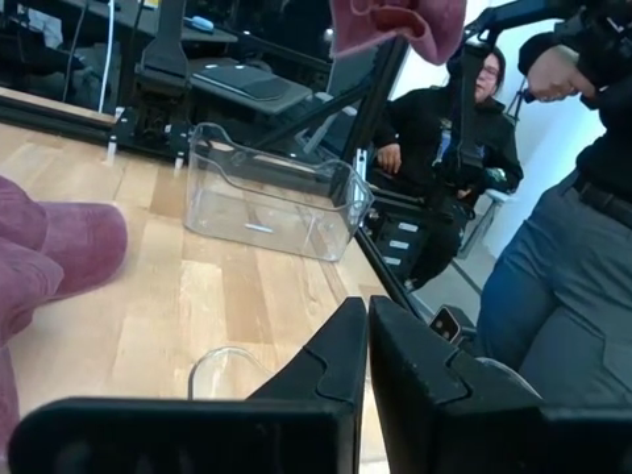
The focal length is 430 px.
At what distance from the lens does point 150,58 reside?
68.6 centimetres

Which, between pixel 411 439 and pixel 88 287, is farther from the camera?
pixel 88 287

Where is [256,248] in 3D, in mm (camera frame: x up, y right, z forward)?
(-16, -84, 597)

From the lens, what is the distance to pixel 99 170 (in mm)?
642

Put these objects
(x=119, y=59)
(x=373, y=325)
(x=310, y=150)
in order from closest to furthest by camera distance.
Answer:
(x=373, y=325)
(x=310, y=150)
(x=119, y=59)

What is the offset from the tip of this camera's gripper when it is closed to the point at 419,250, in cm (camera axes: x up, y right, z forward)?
(-1.2, 22.8, 87.4)

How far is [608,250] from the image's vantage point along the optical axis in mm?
671

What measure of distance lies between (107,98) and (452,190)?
0.946 meters

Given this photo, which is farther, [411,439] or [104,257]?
[104,257]

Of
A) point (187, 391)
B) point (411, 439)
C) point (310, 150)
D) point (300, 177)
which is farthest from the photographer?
point (310, 150)

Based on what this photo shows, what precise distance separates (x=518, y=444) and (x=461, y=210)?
3.304 feet

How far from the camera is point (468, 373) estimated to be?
0.066 m

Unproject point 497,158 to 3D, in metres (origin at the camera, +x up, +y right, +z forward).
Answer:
(0.336, 0.777, 1.820)

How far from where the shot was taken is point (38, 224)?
1.279 ft

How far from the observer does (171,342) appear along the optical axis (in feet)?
1.285

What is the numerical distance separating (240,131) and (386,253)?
47.9 centimetres

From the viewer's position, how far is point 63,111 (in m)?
0.763

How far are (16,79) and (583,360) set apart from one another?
314.8cm

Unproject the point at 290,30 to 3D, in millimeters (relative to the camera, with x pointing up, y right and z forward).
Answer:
(1486, -185, 3079)

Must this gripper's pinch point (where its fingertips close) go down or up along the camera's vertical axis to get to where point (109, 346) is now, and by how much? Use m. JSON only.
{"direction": "down", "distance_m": 0.074}

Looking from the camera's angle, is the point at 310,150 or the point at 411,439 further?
the point at 310,150

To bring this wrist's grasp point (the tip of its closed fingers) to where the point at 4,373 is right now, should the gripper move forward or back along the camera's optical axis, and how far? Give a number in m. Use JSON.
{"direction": "forward", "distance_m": 0.153}

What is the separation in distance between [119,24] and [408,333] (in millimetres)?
1281

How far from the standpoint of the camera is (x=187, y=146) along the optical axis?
0.758 m

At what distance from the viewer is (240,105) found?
1.098 metres

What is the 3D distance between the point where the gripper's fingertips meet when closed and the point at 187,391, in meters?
0.289
